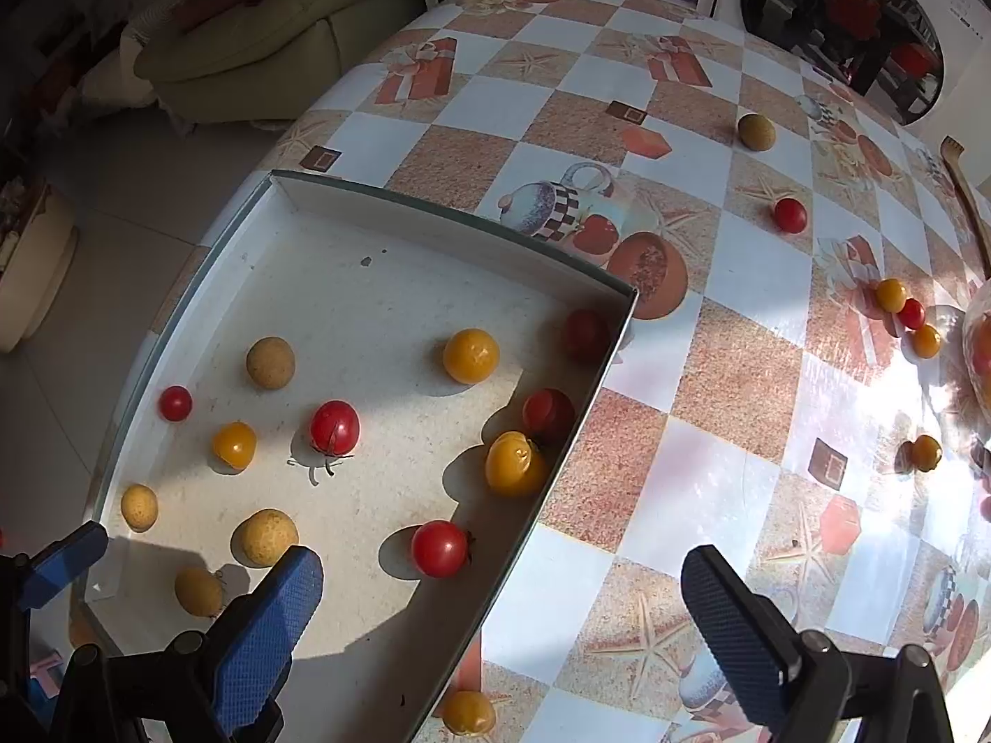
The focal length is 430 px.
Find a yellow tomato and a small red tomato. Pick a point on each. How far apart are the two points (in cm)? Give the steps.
Yellow tomato: pixel (512, 466), depth ≈ 15.9 cm
Small red tomato: pixel (439, 545), depth ≈ 15.8 cm
Offset across the image ≈ 4.1 cm
Depth offset = 15.9 − 15.8 = 0.1 cm
Distance = √(offset across the image² + depth offset²) = √(4.1² + 0.1²) = 4.1 cm
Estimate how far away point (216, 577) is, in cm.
17.8
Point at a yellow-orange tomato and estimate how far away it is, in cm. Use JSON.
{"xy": [233, 444], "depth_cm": 17.3}
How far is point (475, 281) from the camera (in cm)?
19.9
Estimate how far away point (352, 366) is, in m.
0.194
